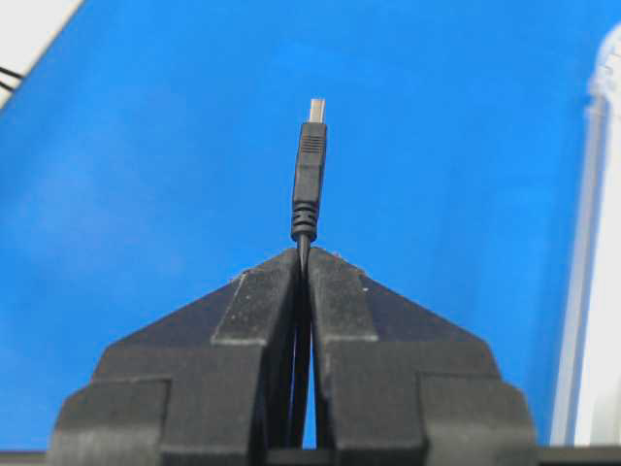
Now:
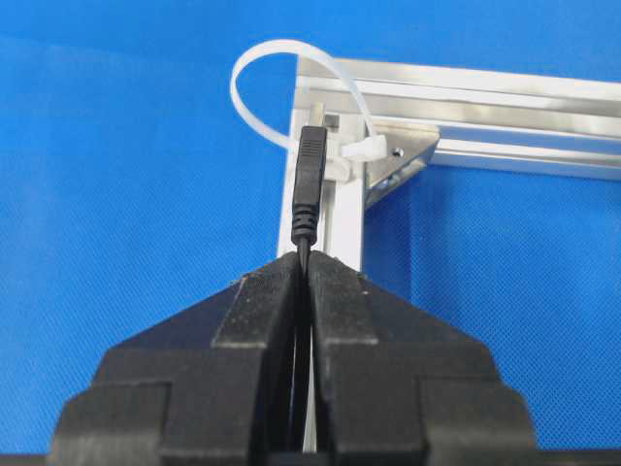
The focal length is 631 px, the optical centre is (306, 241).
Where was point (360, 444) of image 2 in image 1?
on the gripper
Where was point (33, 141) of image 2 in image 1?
[368, 57]
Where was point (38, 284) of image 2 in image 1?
[375, 167]
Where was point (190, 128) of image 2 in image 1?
[503, 68]
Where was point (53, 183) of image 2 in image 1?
[386, 92]
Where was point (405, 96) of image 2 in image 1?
out of view
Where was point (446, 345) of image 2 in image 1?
on the gripper
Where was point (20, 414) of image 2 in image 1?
[362, 262]
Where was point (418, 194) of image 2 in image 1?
out of view
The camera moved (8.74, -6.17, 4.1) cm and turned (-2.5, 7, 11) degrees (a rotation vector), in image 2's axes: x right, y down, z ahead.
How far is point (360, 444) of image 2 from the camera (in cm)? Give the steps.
In image 1: it moves with the camera, so can't triangulate
Depth by eye ≈ 6.8 cm
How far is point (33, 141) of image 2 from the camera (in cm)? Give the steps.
In image 1: (368, 57)
Lens distortion: small
With the camera's turn undone = (368, 57) rotated by (2.5, -7, -11) degrees = (252, 26)
Disparity in x = 252 - 33 = 219 px
Pixels from centre = 252 - 306 = -54 px
Depth = (focal length * move right - pixels from centre * move ahead) / disparity = (631 * 8.74 - (-54) * 4.1) / 219 = (5514.94 - (-221.4)) / 219 = 5736.34 / 219 = 26.2 cm
